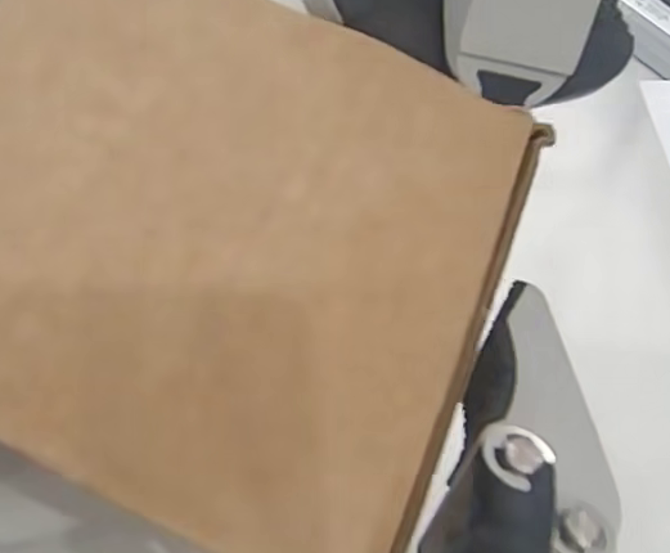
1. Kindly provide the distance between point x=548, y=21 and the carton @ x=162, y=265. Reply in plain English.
71 millimetres or so.
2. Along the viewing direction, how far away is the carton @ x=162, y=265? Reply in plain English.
The carton @ x=162, y=265 sits about 75 millimetres away.
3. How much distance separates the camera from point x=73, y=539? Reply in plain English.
Maybe 130 millimetres.
